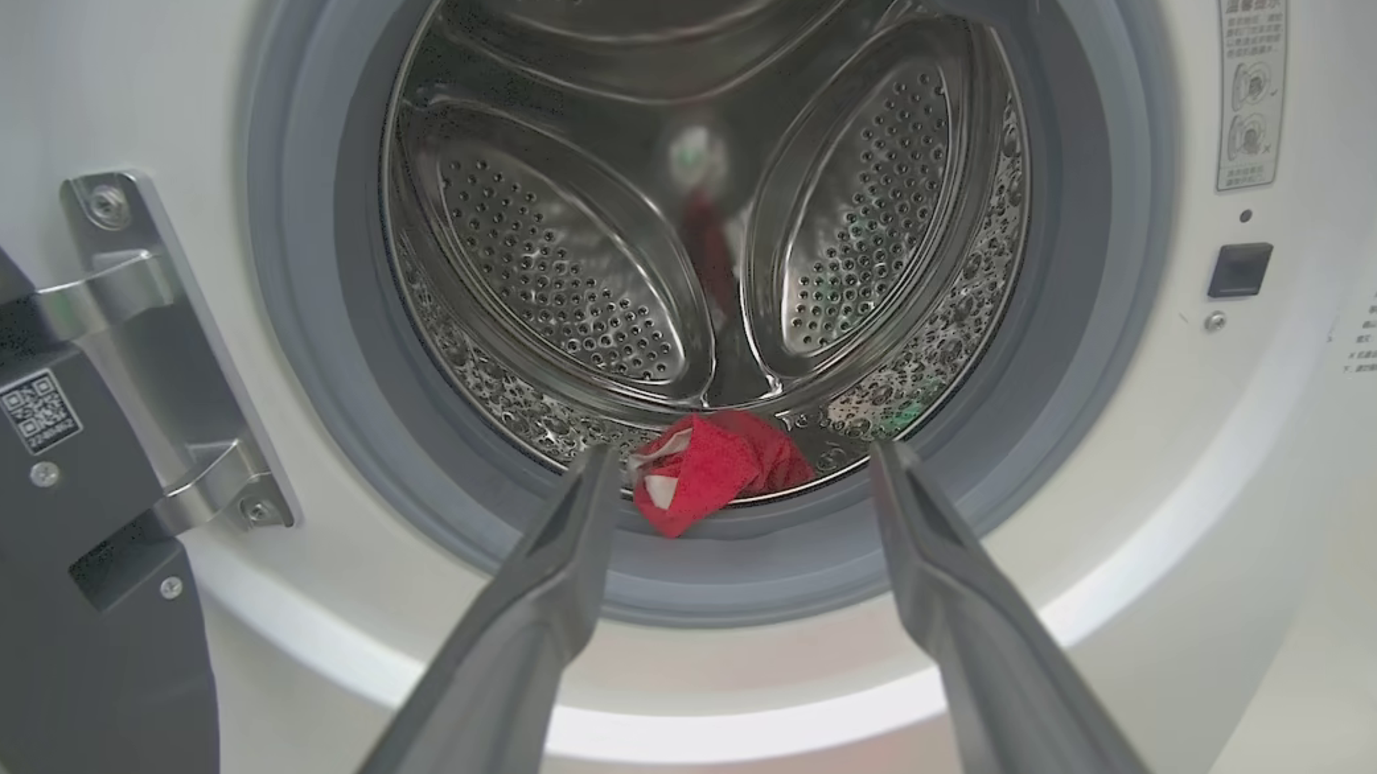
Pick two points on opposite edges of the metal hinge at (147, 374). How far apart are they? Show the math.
Physical size ≈ 11.1 cm
Edge pixels: (65, 183), (211, 520)
Size in the image = √((211 − 65)² + (520 − 183)²) = 367 px
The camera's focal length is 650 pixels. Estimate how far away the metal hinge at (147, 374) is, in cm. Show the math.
Distance from the camera = focal length × physical size / size in the image = 650 × 11.1 / 367 = 19.7 cm
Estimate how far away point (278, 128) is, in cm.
18.3
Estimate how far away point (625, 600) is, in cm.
27.5
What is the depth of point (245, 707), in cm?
27.6
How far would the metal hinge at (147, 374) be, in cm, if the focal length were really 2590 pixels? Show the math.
Distance from the camera = focal length × physical size / size in the image = 2590 × 11.1 / 367 = 78.3 cm
